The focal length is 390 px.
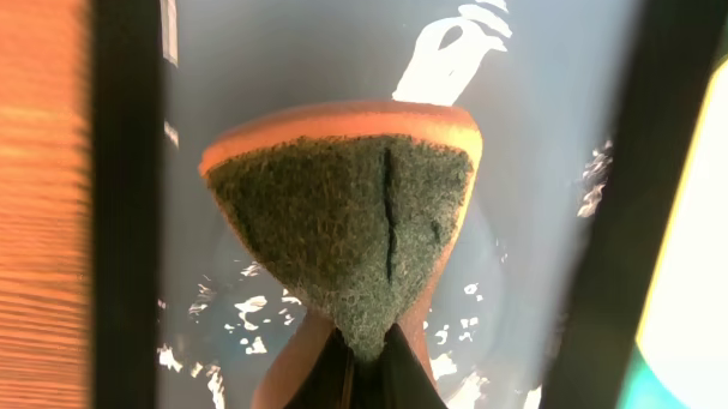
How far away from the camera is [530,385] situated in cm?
17.9

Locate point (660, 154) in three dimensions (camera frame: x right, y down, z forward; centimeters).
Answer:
(10.4, -1.8, 13.5)

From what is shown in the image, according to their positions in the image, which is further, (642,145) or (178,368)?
(178,368)

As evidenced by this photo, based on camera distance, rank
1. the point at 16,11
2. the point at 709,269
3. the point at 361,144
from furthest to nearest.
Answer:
the point at 709,269 → the point at 16,11 → the point at 361,144

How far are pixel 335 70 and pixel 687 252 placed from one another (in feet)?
0.56

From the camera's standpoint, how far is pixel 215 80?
0.14 metres

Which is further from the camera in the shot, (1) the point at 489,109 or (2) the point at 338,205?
(1) the point at 489,109

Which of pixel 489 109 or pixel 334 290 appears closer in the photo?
pixel 334 290

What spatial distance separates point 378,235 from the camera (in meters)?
0.08

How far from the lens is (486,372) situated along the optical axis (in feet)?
0.58

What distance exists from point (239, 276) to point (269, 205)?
9.0 cm

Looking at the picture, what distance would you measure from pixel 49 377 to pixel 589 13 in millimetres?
268

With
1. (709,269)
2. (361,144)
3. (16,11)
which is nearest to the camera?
(361,144)

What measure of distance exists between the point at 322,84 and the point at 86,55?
0.09 metres

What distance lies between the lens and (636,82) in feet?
0.48

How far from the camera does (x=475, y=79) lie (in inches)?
5.89

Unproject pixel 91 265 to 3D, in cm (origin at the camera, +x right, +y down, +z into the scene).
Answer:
(-11.2, 2.5, 16.0)

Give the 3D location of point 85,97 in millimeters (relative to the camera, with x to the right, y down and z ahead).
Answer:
(-105, -40, 146)

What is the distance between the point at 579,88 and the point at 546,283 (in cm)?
8.2

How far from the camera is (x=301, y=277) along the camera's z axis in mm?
82

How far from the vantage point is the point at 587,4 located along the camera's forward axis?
0.15 metres

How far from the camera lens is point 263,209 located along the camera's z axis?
0.268 feet
